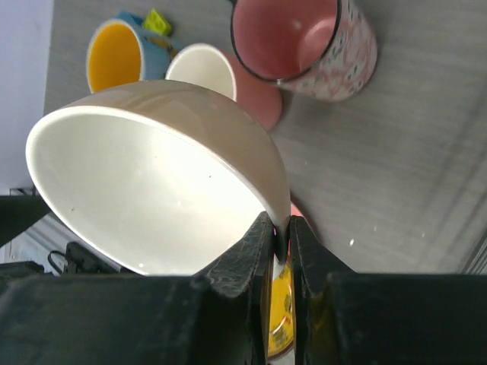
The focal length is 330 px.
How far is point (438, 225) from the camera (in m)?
0.301
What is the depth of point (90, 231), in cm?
16.3
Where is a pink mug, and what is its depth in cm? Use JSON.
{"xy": [303, 39], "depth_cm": 33.0}
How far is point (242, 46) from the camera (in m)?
0.243
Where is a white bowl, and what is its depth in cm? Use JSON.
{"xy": [157, 170], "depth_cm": 17.7}
